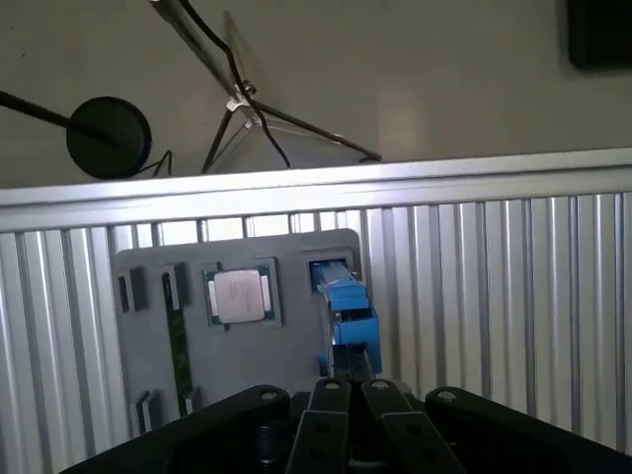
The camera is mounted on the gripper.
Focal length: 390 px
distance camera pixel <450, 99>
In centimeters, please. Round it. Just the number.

114

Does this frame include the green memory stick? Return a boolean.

True

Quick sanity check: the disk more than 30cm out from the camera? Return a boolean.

False

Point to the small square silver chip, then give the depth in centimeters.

<238, 295>, 32cm

